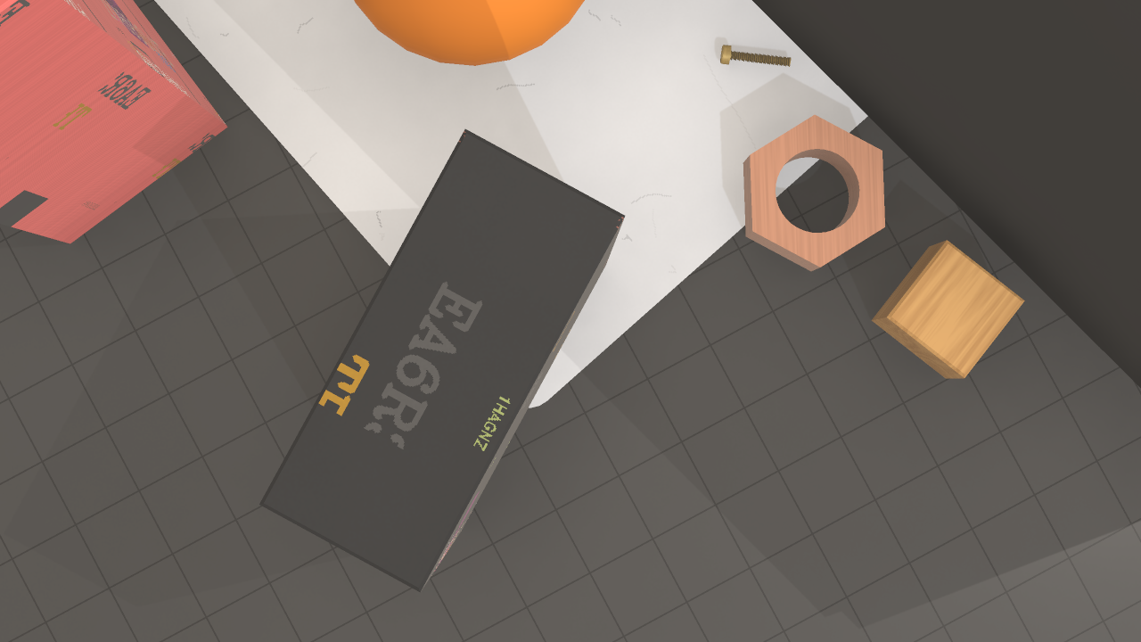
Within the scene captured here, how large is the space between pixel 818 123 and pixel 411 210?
12.4 cm

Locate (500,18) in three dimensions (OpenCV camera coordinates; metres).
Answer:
(-0.019, -0.082, 0.513)

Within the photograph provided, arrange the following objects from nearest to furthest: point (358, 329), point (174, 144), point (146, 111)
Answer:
point (358, 329) → point (146, 111) → point (174, 144)

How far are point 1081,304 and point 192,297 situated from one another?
261mm

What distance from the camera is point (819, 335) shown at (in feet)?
1.867

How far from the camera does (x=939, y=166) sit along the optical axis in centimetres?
55.0

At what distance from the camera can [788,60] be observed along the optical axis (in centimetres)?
56.7

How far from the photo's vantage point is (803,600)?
0.567m

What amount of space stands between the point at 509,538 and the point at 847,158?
0.492 ft

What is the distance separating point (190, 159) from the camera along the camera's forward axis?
570 mm

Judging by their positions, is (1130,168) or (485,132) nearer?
(1130,168)

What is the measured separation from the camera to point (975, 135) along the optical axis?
495mm

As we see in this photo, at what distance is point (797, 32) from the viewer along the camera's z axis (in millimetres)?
558

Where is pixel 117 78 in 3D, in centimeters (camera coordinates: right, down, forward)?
(-10.8, -5.8, 45.1)

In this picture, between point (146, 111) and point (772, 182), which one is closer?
point (146, 111)

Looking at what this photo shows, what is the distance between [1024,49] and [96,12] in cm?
20.7

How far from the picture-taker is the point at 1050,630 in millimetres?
567
